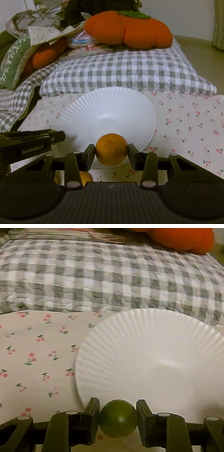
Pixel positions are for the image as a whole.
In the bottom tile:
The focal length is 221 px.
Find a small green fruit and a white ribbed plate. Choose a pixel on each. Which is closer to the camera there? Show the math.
Small green fruit: pixel (118, 418), depth ≈ 13.3 cm
White ribbed plate: pixel (124, 340), depth ≈ 26.9 cm
Depths: 13.3 < 26.9
Answer: small green fruit
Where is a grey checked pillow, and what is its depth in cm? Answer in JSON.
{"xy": [94, 275], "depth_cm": 32.1}
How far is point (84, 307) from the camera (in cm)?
33.3
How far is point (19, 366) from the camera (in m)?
0.253
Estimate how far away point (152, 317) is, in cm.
29.0
